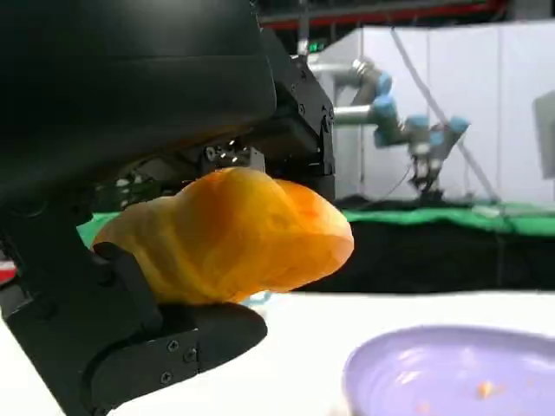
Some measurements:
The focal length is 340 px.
the surface at (411,368) to the surface at (420,182) dist (mm) = 1079
the surface at (216,391) to the surface at (409,32) dist (mm) = 2183
the surface at (541,301) to the surface at (458,275) dist (mm) = 296
camera range to the surface at (458,275) (mm) = 734
depth of the surface at (409,32) (mm) = 1933
the surface at (216,391) distance to camera (mm) = 244
distance from camera to the surface at (541,301) (mm) = 442
